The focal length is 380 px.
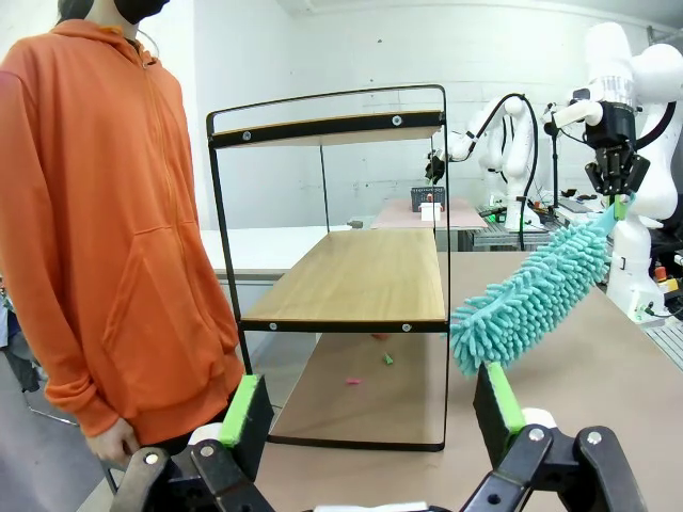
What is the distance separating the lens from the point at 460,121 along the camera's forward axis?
320.6 cm

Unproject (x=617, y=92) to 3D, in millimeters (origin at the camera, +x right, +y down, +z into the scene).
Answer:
(401, -275, 431)

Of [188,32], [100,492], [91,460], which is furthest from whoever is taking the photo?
[188,32]

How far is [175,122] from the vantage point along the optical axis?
1.962 ft

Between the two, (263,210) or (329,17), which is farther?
(329,17)

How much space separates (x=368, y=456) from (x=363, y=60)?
347.3 cm

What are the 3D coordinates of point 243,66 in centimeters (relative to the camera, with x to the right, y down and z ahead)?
(-69.4, -137.1, 220.8)

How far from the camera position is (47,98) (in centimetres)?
33.5

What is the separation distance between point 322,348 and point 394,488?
31.6 cm

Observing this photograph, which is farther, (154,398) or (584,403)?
(154,398)

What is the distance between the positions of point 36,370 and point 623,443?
2.049m

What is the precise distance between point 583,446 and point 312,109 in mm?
3604

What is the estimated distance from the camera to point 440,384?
0.504 meters

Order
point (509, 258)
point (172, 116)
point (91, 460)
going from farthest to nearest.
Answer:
point (91, 460) → point (509, 258) → point (172, 116)

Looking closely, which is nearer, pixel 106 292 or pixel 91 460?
pixel 106 292

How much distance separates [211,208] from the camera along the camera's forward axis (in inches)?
79.47

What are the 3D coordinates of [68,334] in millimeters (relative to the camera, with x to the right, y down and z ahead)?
(-371, 78, 410)

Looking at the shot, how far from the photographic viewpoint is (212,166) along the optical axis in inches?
12.93

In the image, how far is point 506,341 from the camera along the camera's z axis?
40.9cm

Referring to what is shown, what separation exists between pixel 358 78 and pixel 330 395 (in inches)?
130.20

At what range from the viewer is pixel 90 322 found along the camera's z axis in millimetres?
440

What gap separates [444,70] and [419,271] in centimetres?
329.4

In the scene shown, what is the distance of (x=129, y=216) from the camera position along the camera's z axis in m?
0.475
